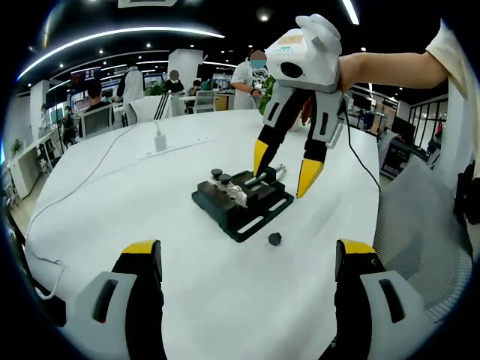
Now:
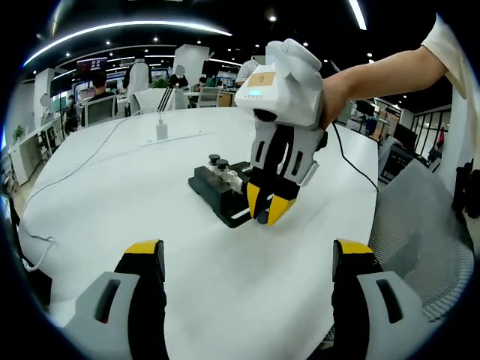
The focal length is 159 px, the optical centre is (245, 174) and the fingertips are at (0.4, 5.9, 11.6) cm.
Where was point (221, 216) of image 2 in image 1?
[228, 231]
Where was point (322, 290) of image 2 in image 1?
[325, 292]
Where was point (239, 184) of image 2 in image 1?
[244, 198]
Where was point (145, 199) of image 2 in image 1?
[149, 217]
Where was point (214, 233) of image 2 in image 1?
[221, 248]
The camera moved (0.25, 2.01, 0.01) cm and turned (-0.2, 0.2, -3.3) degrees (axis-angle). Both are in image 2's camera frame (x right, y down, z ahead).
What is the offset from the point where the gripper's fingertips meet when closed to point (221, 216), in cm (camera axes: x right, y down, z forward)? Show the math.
In image 1: (228, 231)
Lens distortion: too large to triangulate
Depth: about 22.0 cm
Right of the camera: about -3.4 cm
Down from the camera: about 6.0 cm
From the fingertips = (right, down, depth) - fingertips = (-3.4, 6.0, 22.0) - (0.4, 5.9, 11.6) = (-3.8, 0.1, 10.4) cm
Would the fingertips close on that exact spot? no
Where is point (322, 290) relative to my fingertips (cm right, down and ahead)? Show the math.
In image 1: (325, 292)
Lens distortion: too large to triangulate
Depth: about 13.3 cm
Right of the camera: about 9.0 cm
Down from the camera: about 13.7 cm
From the fingertips = (right, down, depth) - fingertips = (9.0, 13.7, 13.3) - (0.4, 5.9, 11.6) = (8.6, 7.8, 1.7) cm
Would the fingertips close on that exact spot? no
